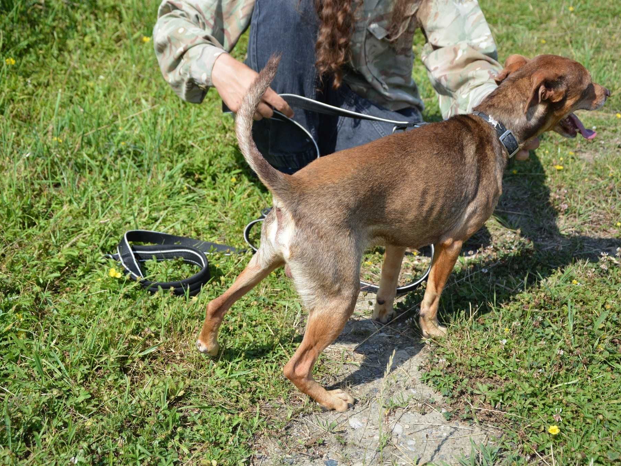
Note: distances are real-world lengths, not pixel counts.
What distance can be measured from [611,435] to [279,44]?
3014 millimetres

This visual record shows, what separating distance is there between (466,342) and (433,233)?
25.1 inches

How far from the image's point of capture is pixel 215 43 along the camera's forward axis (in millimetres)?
3632

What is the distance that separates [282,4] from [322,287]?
7.12 feet

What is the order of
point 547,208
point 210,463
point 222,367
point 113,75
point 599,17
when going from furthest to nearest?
1. point 599,17
2. point 113,75
3. point 547,208
4. point 222,367
5. point 210,463

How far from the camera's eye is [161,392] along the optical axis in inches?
110

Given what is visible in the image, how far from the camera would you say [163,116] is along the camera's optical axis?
4.77 m

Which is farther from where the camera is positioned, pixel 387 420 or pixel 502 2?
pixel 502 2

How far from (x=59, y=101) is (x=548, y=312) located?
4175 millimetres

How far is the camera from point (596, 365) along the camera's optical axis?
297cm

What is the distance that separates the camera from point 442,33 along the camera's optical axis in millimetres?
3913

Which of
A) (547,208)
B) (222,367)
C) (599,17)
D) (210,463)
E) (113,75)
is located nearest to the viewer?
(210,463)

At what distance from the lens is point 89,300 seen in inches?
130

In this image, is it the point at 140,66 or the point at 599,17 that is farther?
the point at 599,17

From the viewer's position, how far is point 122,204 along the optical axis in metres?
4.13

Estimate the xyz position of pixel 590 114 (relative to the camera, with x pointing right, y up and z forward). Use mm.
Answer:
(2755, 1164, 5555)

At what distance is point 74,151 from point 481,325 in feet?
10.7

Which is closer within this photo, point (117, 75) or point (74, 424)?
point (74, 424)

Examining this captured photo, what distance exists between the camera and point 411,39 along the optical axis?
4.13 m

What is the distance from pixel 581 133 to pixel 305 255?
207 centimetres

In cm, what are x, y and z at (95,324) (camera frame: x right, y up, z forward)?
(-118, -50, 305)

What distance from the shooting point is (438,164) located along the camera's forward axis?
3007 millimetres

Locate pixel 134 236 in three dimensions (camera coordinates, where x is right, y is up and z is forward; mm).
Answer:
(-1197, -21, 3787)
